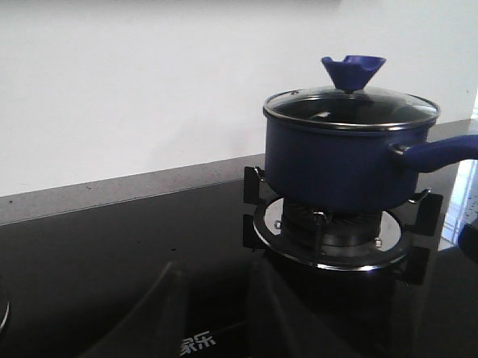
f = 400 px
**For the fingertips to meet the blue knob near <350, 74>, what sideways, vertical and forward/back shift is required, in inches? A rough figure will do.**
right by 5 inches; up by 1 inch; forward by 11 inches

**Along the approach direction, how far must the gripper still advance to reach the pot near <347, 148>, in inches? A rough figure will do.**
9 inches

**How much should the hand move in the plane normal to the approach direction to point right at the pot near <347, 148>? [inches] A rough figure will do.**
right by 4 inches; down by 1 inch

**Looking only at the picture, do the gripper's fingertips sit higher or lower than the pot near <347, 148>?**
lower

